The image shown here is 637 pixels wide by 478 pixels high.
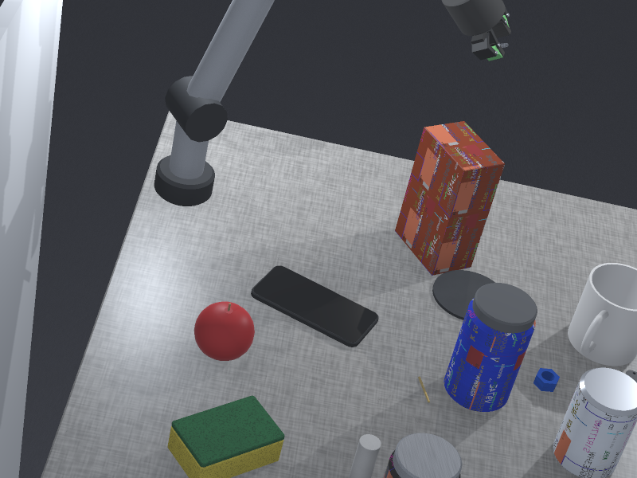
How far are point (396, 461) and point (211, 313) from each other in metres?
0.297

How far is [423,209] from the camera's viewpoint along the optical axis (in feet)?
6.075

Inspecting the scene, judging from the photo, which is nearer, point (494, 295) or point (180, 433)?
point (180, 433)

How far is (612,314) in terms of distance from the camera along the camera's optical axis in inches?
68.55

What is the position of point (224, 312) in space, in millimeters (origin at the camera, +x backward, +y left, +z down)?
(-1632, 105, 83)

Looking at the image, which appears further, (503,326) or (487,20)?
(487,20)

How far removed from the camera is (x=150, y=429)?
5.109ft

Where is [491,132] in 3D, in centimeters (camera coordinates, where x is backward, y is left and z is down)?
(-382.1, -45.7, -28.0)

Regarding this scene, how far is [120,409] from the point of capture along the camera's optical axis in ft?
5.160

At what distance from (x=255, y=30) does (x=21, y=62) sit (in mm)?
292

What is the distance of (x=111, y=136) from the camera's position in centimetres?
348.0

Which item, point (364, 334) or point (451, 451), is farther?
point (364, 334)

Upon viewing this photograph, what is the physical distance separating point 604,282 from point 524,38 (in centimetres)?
254.2

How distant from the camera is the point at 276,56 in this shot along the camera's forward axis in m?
3.918

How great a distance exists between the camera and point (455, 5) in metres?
1.942

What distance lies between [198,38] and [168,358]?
236.7cm

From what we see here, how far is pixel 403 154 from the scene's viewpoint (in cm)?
366.1
